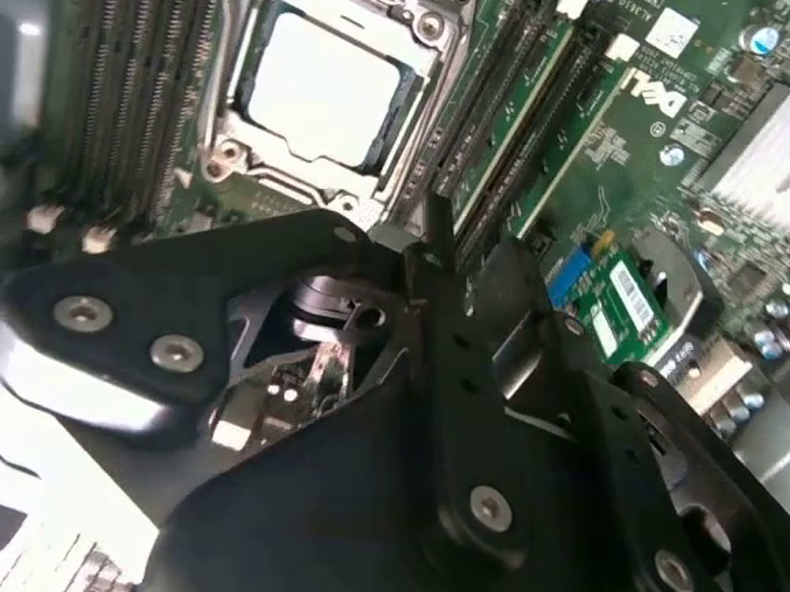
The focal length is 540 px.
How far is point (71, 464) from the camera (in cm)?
6.8
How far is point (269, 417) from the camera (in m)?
0.250
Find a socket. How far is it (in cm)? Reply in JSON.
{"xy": [328, 78], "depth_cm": 18.0}
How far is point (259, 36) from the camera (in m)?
0.175
